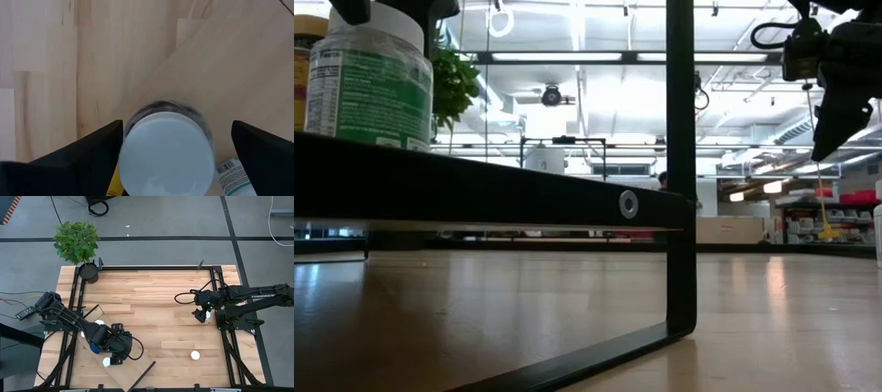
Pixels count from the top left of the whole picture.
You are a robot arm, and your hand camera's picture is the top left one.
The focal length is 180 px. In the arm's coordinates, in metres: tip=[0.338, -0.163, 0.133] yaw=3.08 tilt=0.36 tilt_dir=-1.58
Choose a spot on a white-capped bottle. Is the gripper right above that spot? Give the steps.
White-capped bottle: pixel (166, 155)
Where the gripper would land: (180, 130)
Error right in the image ≈ -0.008 m
Error up in the image ≈ -0.009 m
Image right, in the arm's axes = (cos(yaw), sin(yaw)) = (cos(3.08), sin(3.08)) = (-0.998, 0.062)
Image up, in the arm's axes = (-sin(yaw), cos(yaw)) = (-0.062, -0.998)
Move = error right × image right + error up × image up = -0.008 × (-0.998, 0.062) + (-0.009) × (-0.062, -0.998) = (0.009, 0.008) m
Target = tip + move = (0.338, -0.163) + (0.009, 0.008) = (0.347, -0.155) m
Length of the move = √(0.009² + 0.008²) = 0.012 m
Lined up (within 0.02 m)? 0.012 < 0.02, so yes
